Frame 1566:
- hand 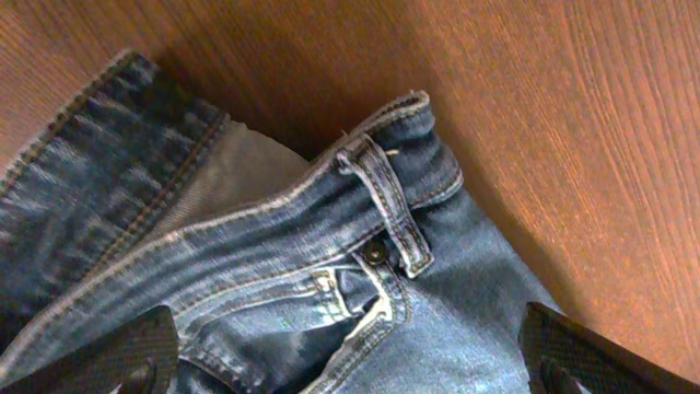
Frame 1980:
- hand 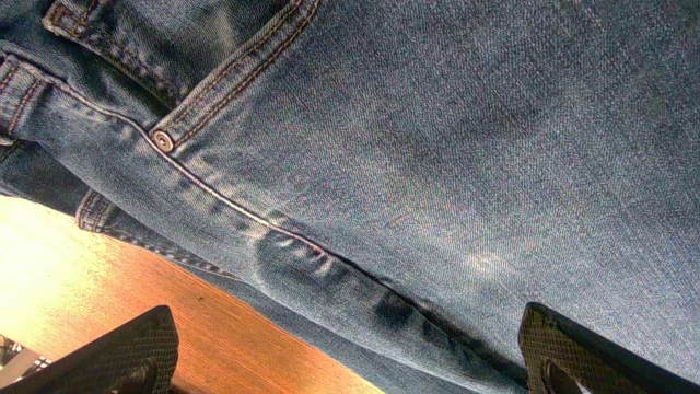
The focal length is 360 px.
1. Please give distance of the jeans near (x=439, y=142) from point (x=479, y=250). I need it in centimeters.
5.7 centimeters
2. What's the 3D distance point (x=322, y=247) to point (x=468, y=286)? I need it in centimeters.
7.4 centimeters
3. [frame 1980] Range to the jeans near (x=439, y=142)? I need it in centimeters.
11.7 centimeters
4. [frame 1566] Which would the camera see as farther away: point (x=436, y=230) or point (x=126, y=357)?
point (x=436, y=230)
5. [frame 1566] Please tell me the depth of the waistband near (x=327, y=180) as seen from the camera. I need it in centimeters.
12.4 centimeters
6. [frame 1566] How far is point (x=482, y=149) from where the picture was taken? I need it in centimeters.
17.6 centimeters
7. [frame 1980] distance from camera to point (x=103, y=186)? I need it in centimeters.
15.1 centimeters
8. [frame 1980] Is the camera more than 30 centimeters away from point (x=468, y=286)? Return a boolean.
false
